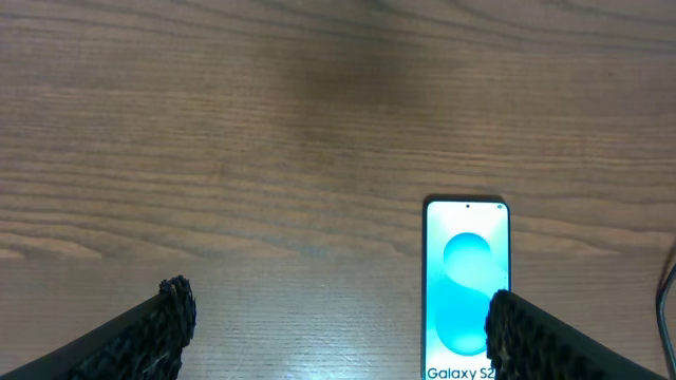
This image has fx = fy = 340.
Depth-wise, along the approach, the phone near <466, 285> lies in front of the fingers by 15.2 cm.
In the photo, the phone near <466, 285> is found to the right of the gripper.
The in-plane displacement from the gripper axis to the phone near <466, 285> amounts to 10.6 cm to the right and 12.5 cm down.
